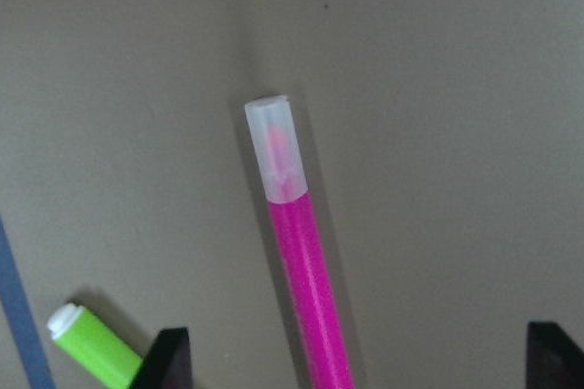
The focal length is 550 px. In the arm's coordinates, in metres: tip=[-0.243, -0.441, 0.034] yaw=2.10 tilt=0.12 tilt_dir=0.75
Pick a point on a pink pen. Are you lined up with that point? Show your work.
Pink pen: at (270, 120)
Going straight down, the gripper lands at: (343, 270)
Error right in the image ≈ -0.024 m
Error up in the image ≈ 0.058 m
Image right, in the arm's axes = (cos(yaw), sin(yaw)) = (cos(2.10), sin(2.10)) = (-0.505, 0.863)
Image up, in the arm's axes = (-sin(yaw), cos(yaw)) = (-0.863, -0.505)
Move = error right · image right + error up · image up = -0.024 · (-0.505, 0.863) + 0.058 · (-0.863, -0.505) = (-0.038, -0.050) m
Target = tip + move = (-0.243, -0.441) + (-0.038, -0.050) = (-0.281, -0.491) m
Length of the move = √((-0.038)² + (-0.050)²) = 0.063 m
Lined up (within 0.02 m)? 0.063 ≥ 0.02, so no
